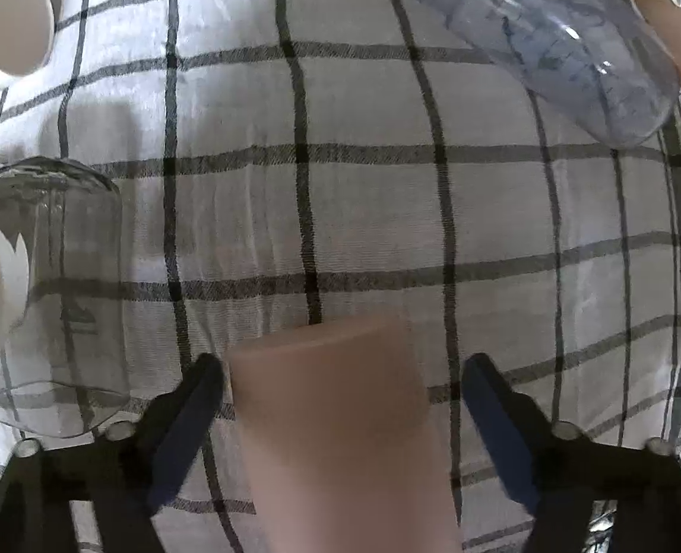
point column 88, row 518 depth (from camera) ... 13.9cm
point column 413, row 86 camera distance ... 14.8cm
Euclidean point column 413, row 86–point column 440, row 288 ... 9.2cm
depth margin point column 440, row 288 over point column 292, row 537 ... 6.2cm
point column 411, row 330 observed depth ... 15.2cm
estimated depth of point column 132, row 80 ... 13.4cm
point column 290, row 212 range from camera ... 14.5cm
